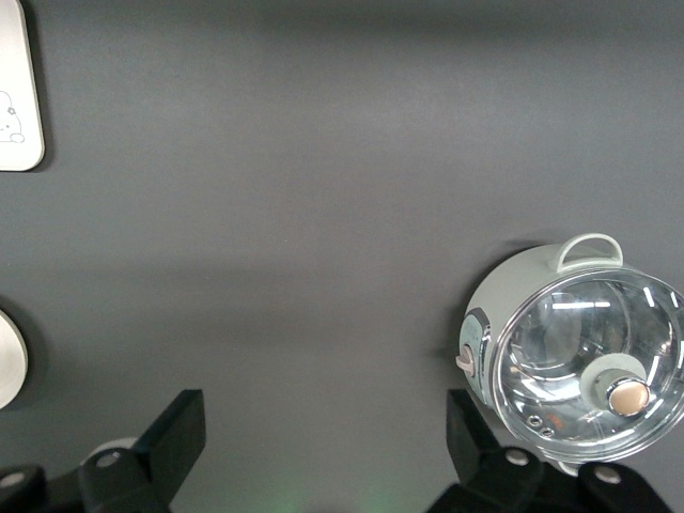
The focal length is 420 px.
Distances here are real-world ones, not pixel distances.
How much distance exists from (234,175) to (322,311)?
220 mm

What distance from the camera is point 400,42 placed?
0.503 meters

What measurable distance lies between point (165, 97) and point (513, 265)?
48.9cm

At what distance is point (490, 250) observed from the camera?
1.851ft

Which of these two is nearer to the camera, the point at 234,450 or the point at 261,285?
the point at 261,285

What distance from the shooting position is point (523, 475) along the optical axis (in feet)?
0.320

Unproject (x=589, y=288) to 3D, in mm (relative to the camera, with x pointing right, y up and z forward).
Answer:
(308, -38, 517)

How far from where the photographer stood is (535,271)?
0.473 meters

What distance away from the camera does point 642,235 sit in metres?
0.557

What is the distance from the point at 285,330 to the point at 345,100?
1.062 feet

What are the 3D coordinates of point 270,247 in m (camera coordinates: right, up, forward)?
(-0.101, 0.015, 0.567)

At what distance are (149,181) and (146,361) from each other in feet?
0.873

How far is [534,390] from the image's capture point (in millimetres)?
525

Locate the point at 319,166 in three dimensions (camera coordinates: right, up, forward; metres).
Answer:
(-0.034, 0.120, 0.540)

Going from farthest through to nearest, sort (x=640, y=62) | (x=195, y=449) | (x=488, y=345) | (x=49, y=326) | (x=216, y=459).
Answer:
(x=216, y=459) > (x=49, y=326) > (x=640, y=62) > (x=488, y=345) > (x=195, y=449)

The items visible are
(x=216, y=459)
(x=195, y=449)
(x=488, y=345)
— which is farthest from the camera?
(x=216, y=459)

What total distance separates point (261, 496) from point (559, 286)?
0.556 metres

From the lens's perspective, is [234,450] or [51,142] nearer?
[51,142]

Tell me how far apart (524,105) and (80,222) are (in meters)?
0.608

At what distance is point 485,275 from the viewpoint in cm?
57.3

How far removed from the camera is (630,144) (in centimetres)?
52.9

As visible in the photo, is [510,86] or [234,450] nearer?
[510,86]

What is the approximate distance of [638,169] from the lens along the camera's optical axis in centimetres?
53.6
